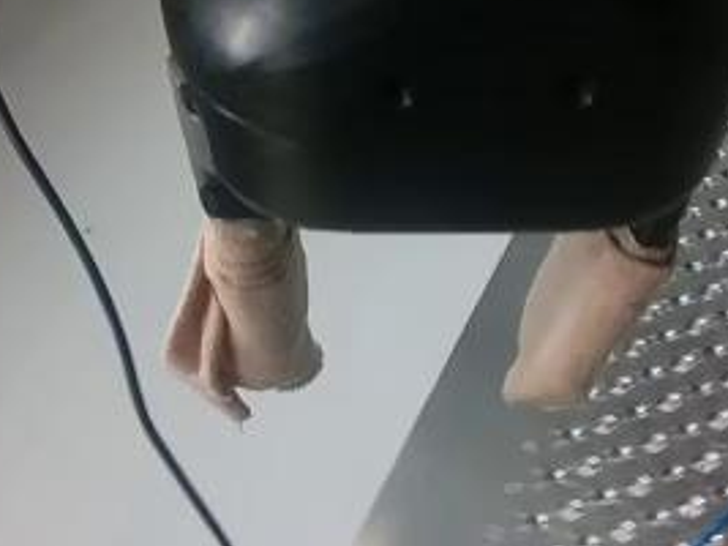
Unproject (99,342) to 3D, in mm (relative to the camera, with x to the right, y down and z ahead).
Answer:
(-136, 36, 427)

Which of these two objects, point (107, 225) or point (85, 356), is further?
point (107, 225)

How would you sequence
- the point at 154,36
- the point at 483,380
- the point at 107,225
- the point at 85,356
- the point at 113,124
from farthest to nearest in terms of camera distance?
1. the point at 154,36
2. the point at 113,124
3. the point at 107,225
4. the point at 85,356
5. the point at 483,380

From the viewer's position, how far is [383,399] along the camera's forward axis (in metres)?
0.37

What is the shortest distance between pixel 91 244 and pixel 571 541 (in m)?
0.30

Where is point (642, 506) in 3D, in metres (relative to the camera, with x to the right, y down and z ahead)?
(0.108, 0.090, 0.317)

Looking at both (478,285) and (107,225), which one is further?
(107,225)

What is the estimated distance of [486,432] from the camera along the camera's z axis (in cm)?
34.8

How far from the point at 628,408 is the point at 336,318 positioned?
143 mm

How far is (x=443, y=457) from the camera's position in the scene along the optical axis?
345mm

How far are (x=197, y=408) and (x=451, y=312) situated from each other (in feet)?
0.42

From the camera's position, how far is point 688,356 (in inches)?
13.92

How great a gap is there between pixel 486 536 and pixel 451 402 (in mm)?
61

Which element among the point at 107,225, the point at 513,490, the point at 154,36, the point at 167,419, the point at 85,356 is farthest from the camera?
the point at 154,36

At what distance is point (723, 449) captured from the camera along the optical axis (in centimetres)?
32.5

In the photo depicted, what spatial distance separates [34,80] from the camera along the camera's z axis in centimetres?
56.9

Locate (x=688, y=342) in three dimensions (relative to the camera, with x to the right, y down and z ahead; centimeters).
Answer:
(14.0, 3.0, 35.6)

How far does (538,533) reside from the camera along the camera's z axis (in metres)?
0.32

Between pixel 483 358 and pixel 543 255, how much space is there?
6.4cm

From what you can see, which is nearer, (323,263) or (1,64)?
(323,263)

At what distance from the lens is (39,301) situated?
1.481ft

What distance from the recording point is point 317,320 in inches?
16.00

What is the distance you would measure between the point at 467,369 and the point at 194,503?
0.13 metres
